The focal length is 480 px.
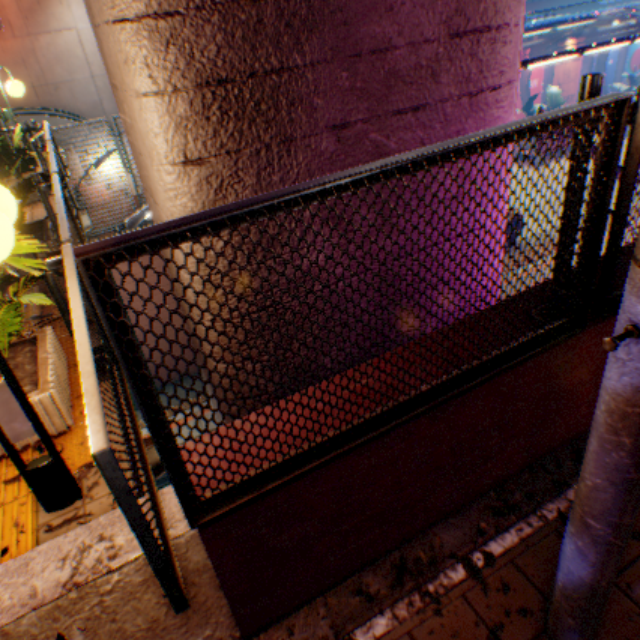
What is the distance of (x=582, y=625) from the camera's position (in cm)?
220

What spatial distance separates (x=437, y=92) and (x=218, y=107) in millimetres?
1676

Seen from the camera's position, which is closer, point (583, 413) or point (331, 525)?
point (331, 525)

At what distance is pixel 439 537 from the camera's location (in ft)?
9.39

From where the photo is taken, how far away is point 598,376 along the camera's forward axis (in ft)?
10.1

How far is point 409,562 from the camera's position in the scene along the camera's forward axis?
277 centimetres

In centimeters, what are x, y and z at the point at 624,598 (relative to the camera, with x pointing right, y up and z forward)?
(154, -140, 252)

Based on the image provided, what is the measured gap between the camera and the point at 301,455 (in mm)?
2051

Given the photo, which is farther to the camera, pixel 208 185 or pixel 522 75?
pixel 522 75

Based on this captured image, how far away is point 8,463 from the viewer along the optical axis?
3.52 metres

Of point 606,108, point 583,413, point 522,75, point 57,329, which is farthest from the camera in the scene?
point 522,75

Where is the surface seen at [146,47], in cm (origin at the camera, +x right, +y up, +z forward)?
(-96, 151, 257)

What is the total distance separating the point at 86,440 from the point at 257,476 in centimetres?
225

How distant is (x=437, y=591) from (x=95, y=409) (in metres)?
2.01

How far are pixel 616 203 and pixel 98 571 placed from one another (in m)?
3.31

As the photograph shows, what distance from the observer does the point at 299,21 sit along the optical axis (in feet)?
9.24

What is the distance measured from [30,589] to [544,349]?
10.1 feet

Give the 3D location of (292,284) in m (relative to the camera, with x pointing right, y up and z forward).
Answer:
(-0.22, 0.28, 3.66)

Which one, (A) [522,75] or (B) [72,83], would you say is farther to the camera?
(A) [522,75]

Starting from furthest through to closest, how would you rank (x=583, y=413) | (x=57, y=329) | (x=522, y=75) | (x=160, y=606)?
(x=522, y=75) → (x=57, y=329) → (x=583, y=413) → (x=160, y=606)

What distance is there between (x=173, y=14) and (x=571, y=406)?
3280 mm

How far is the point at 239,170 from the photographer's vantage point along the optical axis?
3064 mm

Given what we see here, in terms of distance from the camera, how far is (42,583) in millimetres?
2682
